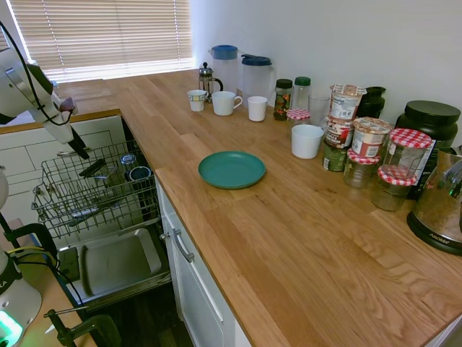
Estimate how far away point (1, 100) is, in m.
0.665
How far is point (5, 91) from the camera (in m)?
0.666
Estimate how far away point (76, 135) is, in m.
0.958
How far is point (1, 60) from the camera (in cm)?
70.1
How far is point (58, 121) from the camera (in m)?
0.793
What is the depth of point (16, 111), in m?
0.698
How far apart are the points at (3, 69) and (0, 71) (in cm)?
2.0
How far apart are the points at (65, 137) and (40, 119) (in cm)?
7.5
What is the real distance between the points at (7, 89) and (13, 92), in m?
0.013
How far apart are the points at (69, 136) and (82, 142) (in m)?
0.164
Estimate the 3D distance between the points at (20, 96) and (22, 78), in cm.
4.4
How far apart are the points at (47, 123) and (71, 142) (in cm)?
9.9
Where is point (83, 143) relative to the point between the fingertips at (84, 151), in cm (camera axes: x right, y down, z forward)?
-1.5, -3.0, 2.0
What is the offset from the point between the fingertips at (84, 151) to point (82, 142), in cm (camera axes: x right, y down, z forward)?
-1.7, -3.2, 1.7
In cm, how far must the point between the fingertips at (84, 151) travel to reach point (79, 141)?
4.4
